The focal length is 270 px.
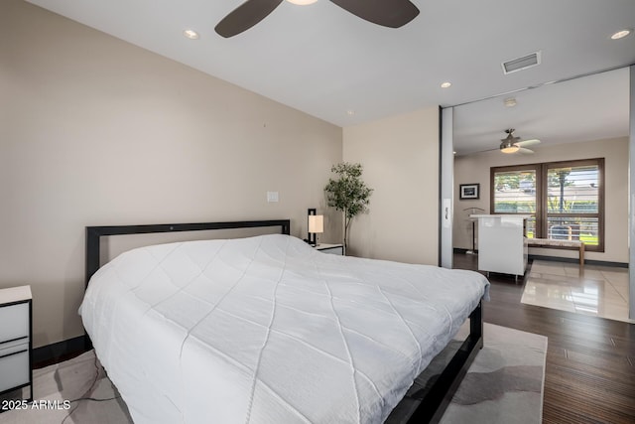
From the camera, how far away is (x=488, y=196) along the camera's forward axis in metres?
6.52

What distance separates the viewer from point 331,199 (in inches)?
168

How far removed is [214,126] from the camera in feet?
9.44

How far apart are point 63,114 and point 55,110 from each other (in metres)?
0.05

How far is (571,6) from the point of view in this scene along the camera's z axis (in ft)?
6.20

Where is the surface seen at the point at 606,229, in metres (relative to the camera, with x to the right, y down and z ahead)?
(5.57, 0.34, 5.19)

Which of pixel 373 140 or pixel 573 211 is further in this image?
pixel 573 211

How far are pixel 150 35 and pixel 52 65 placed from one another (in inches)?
28.7

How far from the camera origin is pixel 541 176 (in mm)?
5844

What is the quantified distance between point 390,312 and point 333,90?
2757 mm

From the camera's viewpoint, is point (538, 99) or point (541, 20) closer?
point (541, 20)

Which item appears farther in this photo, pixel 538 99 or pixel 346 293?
pixel 538 99

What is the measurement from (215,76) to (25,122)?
5.28 ft

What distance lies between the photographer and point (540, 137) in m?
5.17

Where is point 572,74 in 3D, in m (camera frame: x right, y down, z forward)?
(2.68, -1.43, 2.83)

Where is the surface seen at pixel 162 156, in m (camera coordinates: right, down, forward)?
(-1.44, -0.52, 2.50)

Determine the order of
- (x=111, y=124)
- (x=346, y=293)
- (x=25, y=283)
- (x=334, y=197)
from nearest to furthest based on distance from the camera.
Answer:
(x=346, y=293) < (x=25, y=283) < (x=111, y=124) < (x=334, y=197)

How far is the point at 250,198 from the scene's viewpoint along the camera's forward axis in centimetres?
321

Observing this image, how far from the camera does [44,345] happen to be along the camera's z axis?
1.98 m

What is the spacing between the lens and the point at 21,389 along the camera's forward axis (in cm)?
166

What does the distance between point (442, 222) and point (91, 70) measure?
403 cm

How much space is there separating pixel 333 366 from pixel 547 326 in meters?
2.92

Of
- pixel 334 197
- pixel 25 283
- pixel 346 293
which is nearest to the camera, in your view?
pixel 346 293
